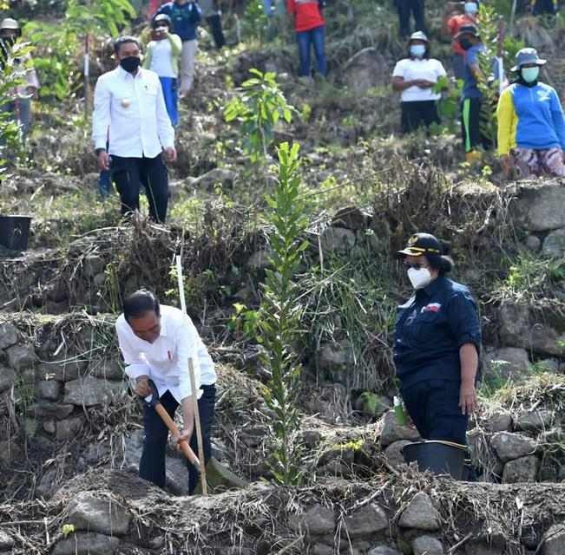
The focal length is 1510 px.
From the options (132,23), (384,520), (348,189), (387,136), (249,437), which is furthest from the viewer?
(132,23)

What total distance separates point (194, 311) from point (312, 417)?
1683mm

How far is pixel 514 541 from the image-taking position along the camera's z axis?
7891 mm

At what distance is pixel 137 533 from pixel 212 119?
9124 mm

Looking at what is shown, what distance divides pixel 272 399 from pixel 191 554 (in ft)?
3.62

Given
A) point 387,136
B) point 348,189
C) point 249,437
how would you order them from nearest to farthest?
1. point 249,437
2. point 348,189
3. point 387,136

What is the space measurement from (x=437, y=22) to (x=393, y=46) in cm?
77

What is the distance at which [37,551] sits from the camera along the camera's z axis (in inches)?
312

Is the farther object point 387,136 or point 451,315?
point 387,136

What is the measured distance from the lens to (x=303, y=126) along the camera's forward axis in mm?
16375

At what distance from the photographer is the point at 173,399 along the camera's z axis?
9.15 metres

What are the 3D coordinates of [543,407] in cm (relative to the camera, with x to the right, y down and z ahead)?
(174, 86, 1005)

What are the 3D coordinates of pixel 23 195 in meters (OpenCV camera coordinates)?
(-2.39, -0.76, 13.94)

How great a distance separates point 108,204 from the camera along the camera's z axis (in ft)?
41.3

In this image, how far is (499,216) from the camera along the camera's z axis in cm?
1199

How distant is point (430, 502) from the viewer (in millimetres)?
7938

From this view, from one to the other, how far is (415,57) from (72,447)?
656cm

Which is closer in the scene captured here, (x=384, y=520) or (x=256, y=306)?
(x=384, y=520)

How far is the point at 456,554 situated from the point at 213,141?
8690mm

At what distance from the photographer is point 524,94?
12.4 meters

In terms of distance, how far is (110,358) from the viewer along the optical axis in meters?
10.8

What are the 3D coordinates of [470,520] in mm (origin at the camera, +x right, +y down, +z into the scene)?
(994, 1284, 7965)

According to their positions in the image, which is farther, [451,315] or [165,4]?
[165,4]
